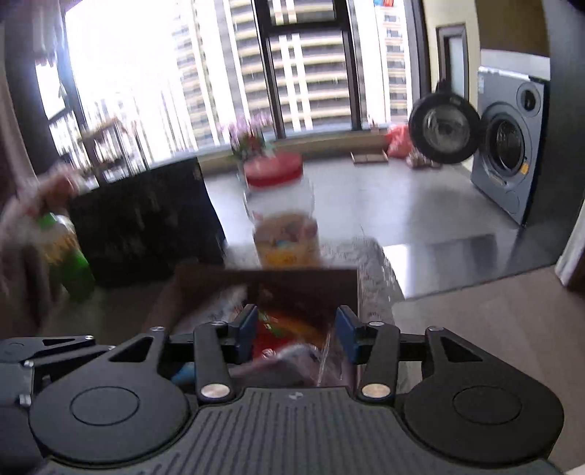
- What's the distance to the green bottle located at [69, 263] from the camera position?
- 0.342 m
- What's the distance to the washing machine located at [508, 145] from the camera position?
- 1.134 m
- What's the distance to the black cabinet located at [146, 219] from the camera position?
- 0.332 m
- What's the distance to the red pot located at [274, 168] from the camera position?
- 0.276 m
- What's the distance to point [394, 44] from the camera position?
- 1.757 m
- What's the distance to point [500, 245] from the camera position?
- 1.085 m
